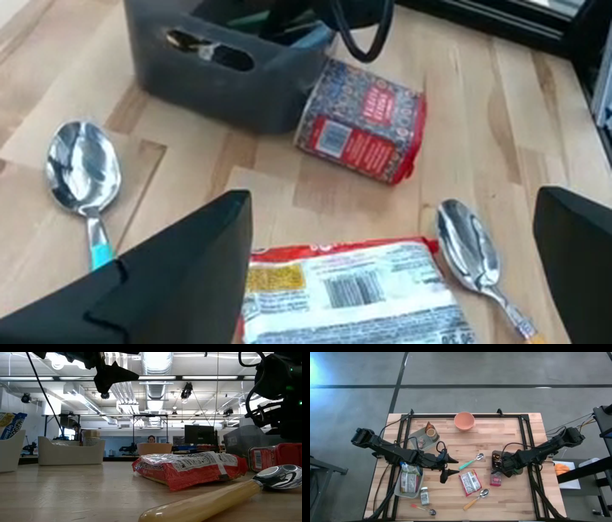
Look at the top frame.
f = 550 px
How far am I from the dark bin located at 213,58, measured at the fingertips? about 10.7 inches
